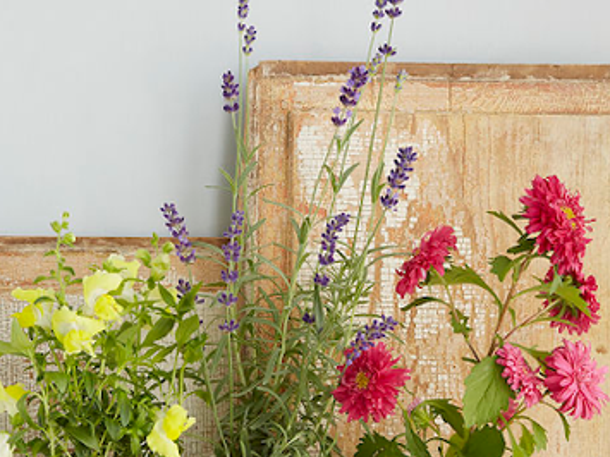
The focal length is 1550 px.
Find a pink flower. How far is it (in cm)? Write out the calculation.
Position in the image: (557, 224)
Opposite edges: (536, 176), (578, 274)
Size in the image = sqrt((578 - 536)^2 + (274 - 176)^2) = 107 px
True size: about 6.9 cm
Depth = focal length * true size / size in the image = 1550 * 6.9 / 107 = 100.0 cm
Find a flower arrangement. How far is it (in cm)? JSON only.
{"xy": [308, 274], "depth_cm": 113.2}
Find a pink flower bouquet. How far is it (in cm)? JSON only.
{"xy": [504, 356], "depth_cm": 98.4}
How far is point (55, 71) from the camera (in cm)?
115.9
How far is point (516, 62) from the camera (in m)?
1.173
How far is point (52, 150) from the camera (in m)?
1.159
